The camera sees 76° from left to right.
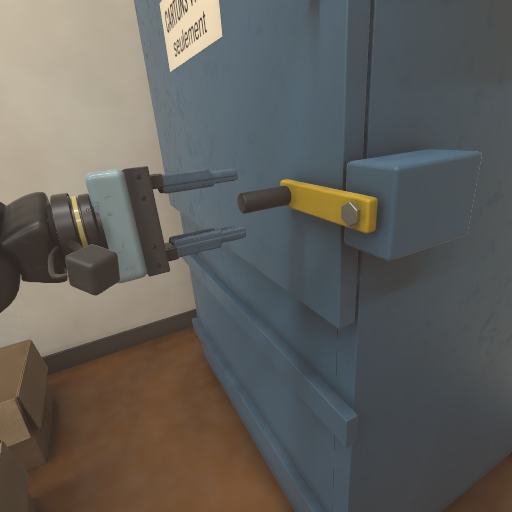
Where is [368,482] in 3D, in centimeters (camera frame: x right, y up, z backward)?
(17.8, -35.8, -51.2)

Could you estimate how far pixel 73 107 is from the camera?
1.017 metres

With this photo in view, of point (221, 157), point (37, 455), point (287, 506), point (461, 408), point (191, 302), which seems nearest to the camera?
point (221, 157)

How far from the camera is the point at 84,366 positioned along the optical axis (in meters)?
1.261

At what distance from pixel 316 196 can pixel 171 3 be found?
1.733ft

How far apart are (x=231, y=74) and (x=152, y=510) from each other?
36.78 inches

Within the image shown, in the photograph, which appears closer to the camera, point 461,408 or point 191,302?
point 461,408

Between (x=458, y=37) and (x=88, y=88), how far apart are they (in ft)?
3.478

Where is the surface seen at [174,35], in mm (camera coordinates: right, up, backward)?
(-155, 418, -615)

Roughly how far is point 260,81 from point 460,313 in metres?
0.428

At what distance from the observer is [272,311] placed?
0.583 meters

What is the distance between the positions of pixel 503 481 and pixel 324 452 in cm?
56.9

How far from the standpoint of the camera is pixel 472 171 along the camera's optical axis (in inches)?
11.32

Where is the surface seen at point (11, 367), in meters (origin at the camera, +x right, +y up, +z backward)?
(-0.781, -0.356, -1.035)

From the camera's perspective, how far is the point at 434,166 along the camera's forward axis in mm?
262

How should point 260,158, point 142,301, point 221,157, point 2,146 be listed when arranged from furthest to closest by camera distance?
point 142,301, point 2,146, point 221,157, point 260,158

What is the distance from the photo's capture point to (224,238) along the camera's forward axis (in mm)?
327

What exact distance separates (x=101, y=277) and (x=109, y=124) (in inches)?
41.48

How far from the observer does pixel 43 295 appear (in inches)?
45.04

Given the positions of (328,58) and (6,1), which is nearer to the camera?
(328,58)

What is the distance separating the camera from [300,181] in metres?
0.363

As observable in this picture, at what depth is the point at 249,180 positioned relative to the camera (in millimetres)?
478
